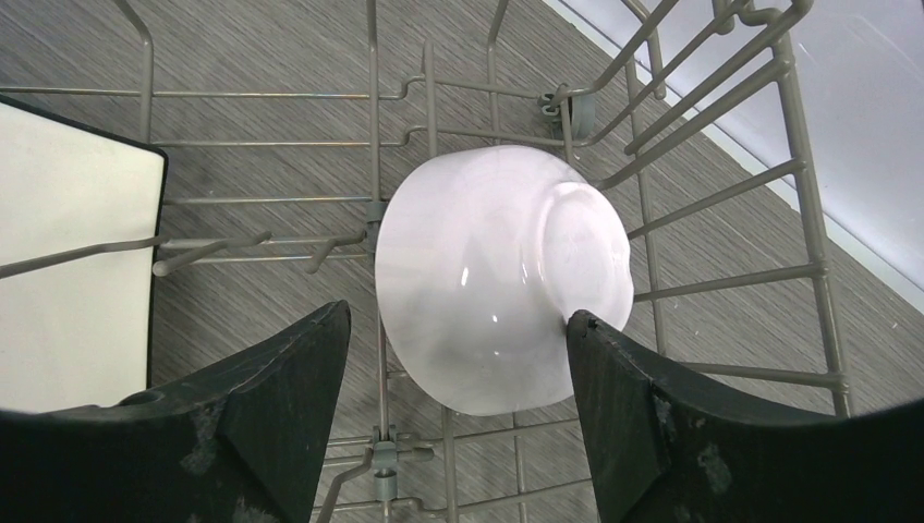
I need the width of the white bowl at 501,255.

around 8.9 centimetres

